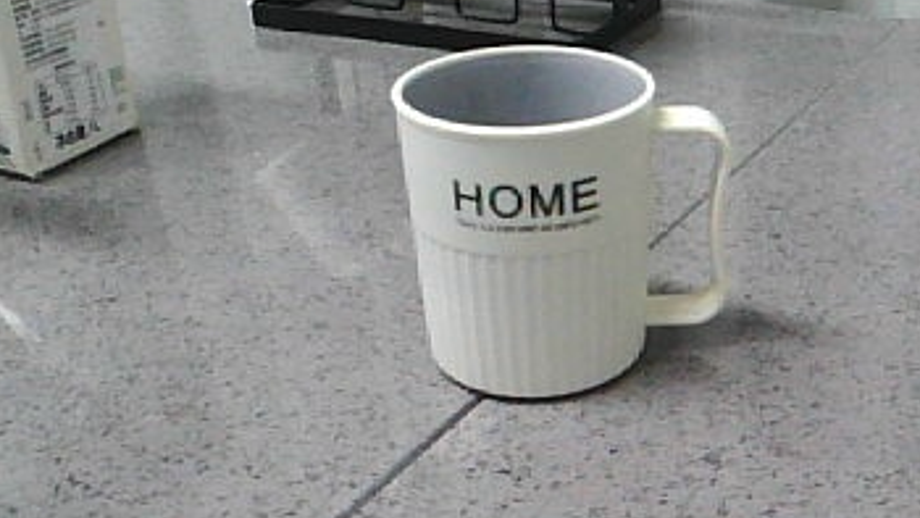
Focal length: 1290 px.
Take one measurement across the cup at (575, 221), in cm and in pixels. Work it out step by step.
Real size ≈ 11.6 cm
Edges: (549, 44), (599, 382)
Size in the image = sqrt((599 - 549)^2 + (382 - 44)^2) = 342 px
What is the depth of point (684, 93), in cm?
68.1
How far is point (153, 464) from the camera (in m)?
0.401
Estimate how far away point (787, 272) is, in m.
0.504
